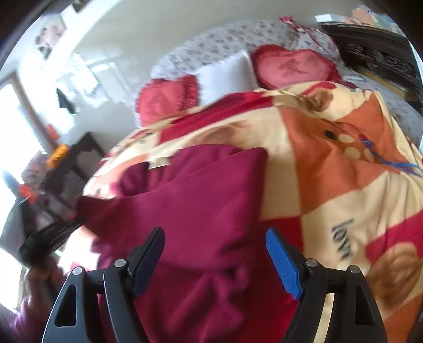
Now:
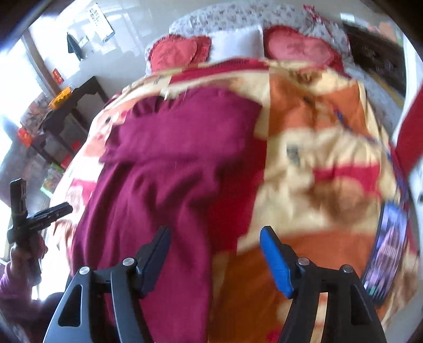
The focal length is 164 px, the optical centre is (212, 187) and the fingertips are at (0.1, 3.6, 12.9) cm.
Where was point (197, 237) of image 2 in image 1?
out of view
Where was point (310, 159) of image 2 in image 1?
[362, 237]
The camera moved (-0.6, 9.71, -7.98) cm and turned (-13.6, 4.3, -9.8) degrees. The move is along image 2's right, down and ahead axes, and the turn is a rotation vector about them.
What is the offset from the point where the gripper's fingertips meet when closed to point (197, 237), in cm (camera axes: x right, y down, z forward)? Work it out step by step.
In image 1: out of view, so can't triangulate
Depth by eye ≈ 19.8 cm
Right of the camera ≈ -1.9 cm
Down from the camera ≈ 6.3 cm
Offset = (right, down, depth) − fingertips = (-1.9, 6.3, 19.8) − (0.1, 3.6, 12.9) = (-2.0, 2.7, 6.9) cm
Between the fingers? no
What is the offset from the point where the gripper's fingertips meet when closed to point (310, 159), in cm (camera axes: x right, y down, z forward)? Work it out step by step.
In image 1: (362, 237)
Lens distortion: too large to triangulate
Depth by eye ≈ 22.6 cm
Right of the camera ≈ 15.7 cm
Down from the camera ≈ -4.5 cm
Offset = (right, down, depth) − fingertips = (15.7, -4.5, 22.6) − (0.1, 3.6, 12.9) = (15.6, -8.1, 9.7) cm
Between the fingers? no
